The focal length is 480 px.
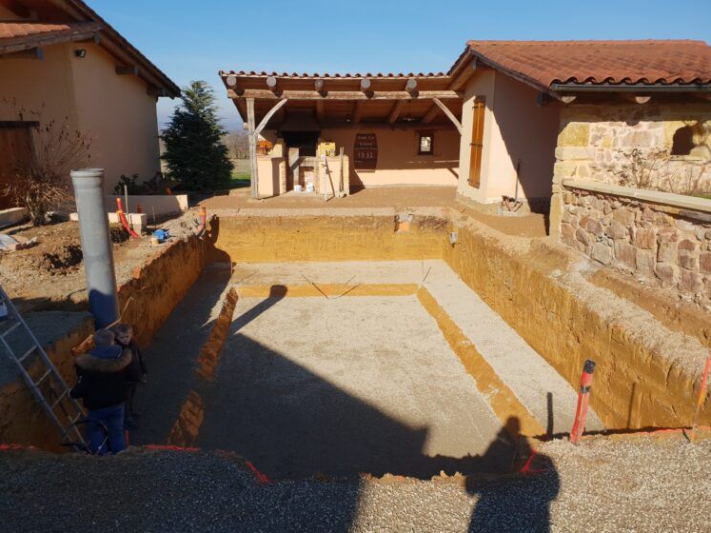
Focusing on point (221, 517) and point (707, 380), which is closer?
point (221, 517)

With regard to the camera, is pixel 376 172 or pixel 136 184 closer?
pixel 136 184

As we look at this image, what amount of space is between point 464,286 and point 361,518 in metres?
8.76

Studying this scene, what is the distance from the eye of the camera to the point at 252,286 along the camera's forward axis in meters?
11.4

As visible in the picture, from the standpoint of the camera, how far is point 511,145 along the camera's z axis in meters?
12.3

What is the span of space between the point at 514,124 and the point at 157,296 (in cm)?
928

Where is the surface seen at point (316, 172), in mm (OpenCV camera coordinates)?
(-1413, -3390, 17506)

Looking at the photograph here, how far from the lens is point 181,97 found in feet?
69.3

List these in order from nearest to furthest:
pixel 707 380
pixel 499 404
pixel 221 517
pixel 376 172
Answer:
1. pixel 221 517
2. pixel 707 380
3. pixel 499 404
4. pixel 376 172

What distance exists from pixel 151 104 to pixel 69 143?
7.89 metres

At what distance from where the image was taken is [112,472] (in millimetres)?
3443

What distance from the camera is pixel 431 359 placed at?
842 cm

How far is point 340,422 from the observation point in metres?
6.66

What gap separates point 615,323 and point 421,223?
26.7 ft

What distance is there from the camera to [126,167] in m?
15.5

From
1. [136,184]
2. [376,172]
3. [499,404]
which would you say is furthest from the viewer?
[376,172]

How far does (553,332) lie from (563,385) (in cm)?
88

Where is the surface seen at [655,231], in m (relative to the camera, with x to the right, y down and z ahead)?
(3.93, -0.46, 6.38)

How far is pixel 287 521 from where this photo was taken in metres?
3.23

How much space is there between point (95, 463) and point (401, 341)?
20.6 feet

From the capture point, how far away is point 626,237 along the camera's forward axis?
7.00 metres

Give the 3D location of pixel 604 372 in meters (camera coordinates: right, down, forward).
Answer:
(3.22, 1.37, 6.28)

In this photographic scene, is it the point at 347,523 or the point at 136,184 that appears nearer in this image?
the point at 347,523
